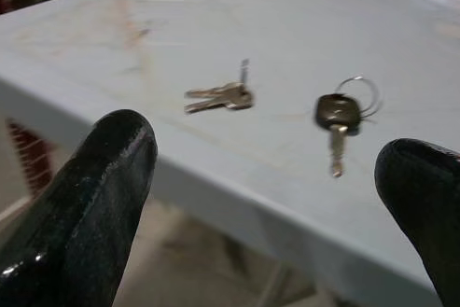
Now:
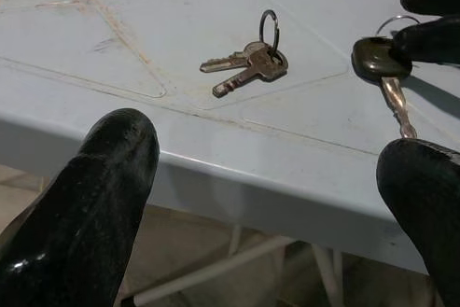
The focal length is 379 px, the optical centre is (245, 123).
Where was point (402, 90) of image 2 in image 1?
[346, 136]
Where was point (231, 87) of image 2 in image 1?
[199, 108]
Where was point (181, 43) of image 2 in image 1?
[182, 77]
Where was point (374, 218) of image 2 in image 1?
[265, 212]
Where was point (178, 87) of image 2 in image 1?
[164, 103]
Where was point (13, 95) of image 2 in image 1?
[57, 89]
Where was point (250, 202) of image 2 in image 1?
[182, 185]
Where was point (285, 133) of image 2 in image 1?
[224, 144]
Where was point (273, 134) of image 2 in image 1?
[215, 143]
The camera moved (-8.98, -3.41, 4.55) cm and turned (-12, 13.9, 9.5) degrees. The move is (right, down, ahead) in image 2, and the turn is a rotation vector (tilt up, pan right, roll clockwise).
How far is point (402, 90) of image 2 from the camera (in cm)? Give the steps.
In image 1: (346, 136)
Lens distortion: small
With the camera's turn undone = (346, 136) rotated by (12, -13.9, -9.5) degrees = (247, 48)
Disparity in x = 247 - 402 = -155 px
Pixels from centre = 247 - 245 = 2 px
Depth = (focal length · move right - pixels from centre · move ahead) / disparity = (379 · (-8.98) - 2 · 4.55) / (-155) = (-3403.42 - 9.1) / (-155) = -3412.52 / (-155) = 22.0 cm
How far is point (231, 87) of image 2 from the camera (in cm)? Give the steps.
In image 1: (199, 108)
Lens distortion: small
With the camera's turn undone = (199, 108) rotated by (12, -13.9, -9.5) degrees = (89, 40)
Disparity in x = 89 - 231 = -142 px
Pixels from centre = 89 - 245 = -156 px
Depth = (focal length · move right - pixels from centre · move ahead) / disparity = (379 · (-8.98) - (-156) · 4.55) / (-142) = (-3403.42 - (-709.8)) / (-142) = -2693.62 / (-142) = 19.0 cm
